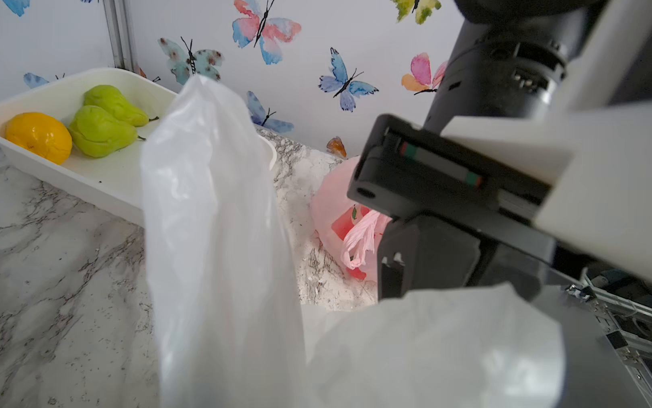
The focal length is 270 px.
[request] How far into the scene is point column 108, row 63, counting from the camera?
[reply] 60.8 centimeters
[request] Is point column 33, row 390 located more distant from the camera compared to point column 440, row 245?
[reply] yes
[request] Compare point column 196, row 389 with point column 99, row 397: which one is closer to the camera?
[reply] point column 196, row 389
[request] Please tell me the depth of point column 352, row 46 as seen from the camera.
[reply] 61.5 centimeters
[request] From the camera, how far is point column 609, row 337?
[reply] 63.1 centimeters
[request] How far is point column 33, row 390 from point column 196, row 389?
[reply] 33.2 centimeters
